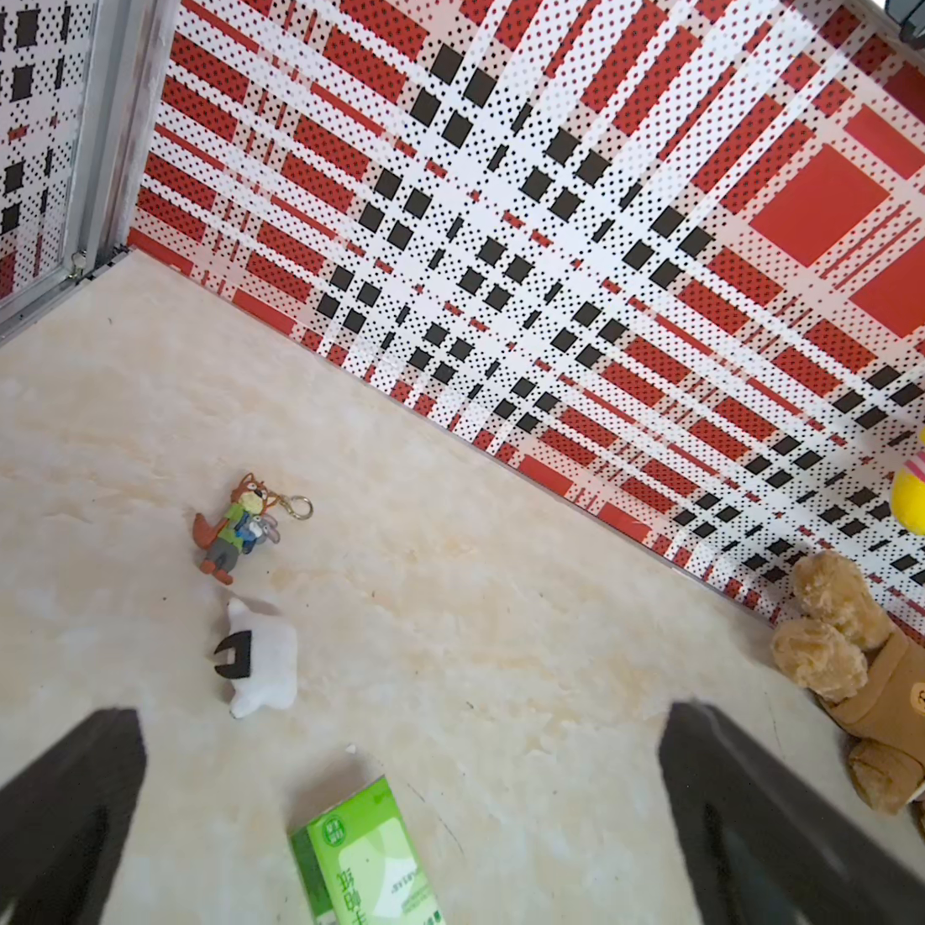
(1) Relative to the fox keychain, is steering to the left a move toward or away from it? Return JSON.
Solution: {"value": "toward"}
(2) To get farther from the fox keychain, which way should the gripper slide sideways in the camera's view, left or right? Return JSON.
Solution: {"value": "right"}
